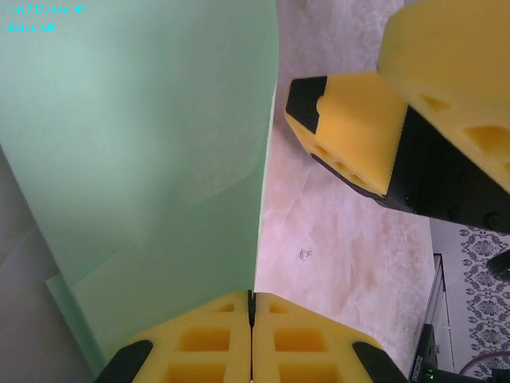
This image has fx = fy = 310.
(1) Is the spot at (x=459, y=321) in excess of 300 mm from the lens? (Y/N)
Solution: Y
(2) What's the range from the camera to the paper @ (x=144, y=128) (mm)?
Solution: 96 mm
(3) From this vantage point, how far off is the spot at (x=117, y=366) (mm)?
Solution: 55 mm
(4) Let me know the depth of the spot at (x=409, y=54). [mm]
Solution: 61 mm
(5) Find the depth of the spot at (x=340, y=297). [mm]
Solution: 210 mm
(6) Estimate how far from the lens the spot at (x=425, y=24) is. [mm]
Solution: 60 mm
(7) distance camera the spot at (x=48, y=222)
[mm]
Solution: 74 mm
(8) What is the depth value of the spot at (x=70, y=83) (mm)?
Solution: 79 mm
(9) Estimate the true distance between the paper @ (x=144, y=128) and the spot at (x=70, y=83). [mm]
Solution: 23 mm
